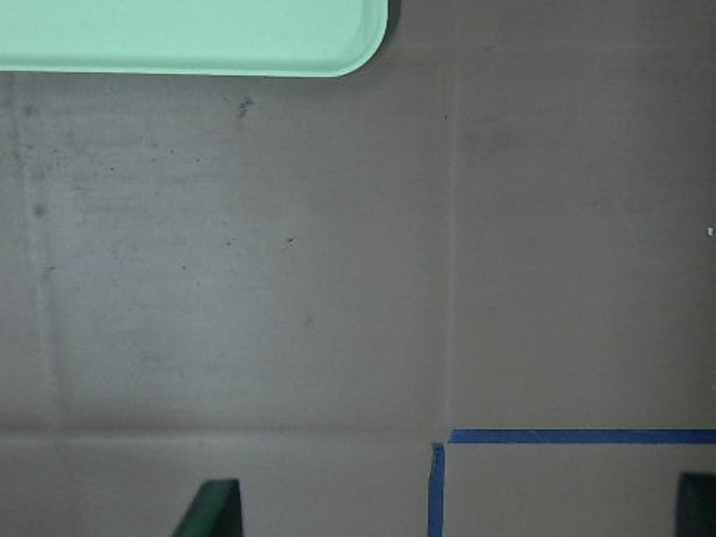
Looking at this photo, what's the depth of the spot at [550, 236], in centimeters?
42.7
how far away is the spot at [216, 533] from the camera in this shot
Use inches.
5.1
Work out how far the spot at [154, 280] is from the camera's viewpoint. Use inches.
17.6
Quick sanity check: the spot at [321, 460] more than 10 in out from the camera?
yes
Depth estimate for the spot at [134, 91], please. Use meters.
0.417
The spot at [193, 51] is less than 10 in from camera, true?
no
